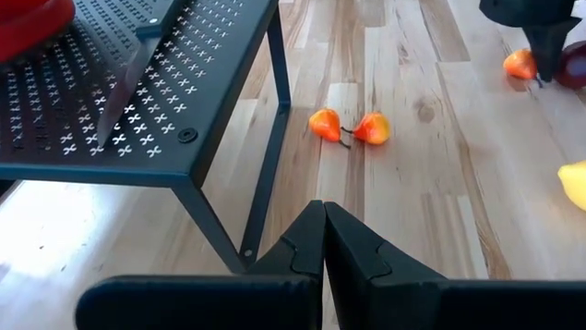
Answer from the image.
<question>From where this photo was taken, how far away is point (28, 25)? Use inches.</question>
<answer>Roughly 7.9 in from the viewpoint.</answer>
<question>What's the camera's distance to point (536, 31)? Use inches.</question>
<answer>Roughly 11.4 in from the viewpoint.</answer>
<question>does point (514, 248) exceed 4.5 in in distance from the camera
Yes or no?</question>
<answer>Yes.</answer>
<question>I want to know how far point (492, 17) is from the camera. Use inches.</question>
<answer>I'd estimate 11.4 in.</answer>
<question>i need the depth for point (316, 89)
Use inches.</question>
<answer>Around 14.9 in.</answer>
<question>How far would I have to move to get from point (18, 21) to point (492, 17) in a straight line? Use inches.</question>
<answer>About 15.3 in.</answer>
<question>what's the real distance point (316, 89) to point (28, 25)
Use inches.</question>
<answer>Approximately 10.7 in.</answer>
